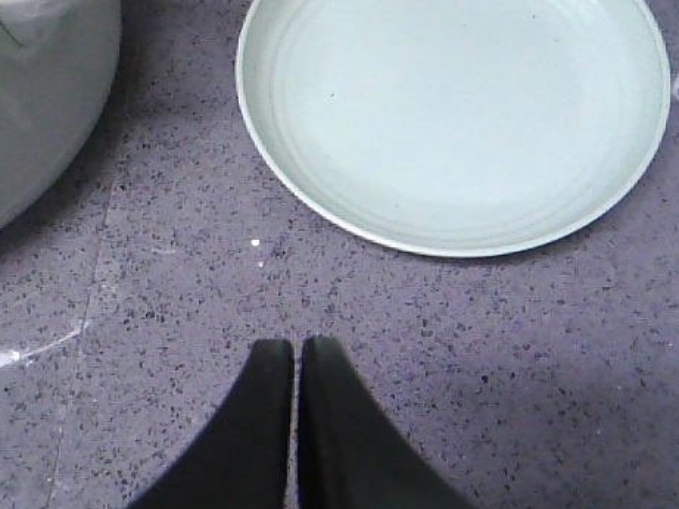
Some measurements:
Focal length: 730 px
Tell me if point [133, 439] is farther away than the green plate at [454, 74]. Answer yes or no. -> no
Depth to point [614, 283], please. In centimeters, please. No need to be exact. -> About 33 cm from the camera.
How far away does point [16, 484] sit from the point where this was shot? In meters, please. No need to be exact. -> Depth: 0.29 m.
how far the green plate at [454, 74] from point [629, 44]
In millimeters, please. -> Roughly 79 mm.
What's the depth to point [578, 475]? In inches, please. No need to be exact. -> Roughly 12 in.
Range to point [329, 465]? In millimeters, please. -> Depth: 83 mm.
